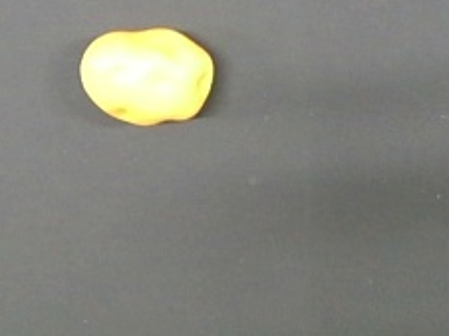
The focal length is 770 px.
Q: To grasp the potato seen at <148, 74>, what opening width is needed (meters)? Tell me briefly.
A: Maybe 0.094 m.
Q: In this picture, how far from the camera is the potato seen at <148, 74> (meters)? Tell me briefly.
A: About 0.527 m from the camera.
